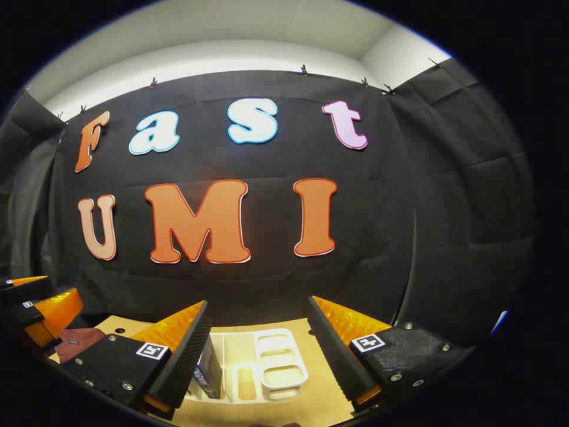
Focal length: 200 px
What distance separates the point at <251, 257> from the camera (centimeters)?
63.1
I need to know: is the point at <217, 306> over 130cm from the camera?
no
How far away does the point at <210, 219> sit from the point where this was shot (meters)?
0.587
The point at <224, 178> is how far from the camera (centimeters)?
60.8
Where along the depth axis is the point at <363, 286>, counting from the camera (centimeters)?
74.6
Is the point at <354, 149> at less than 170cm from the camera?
yes
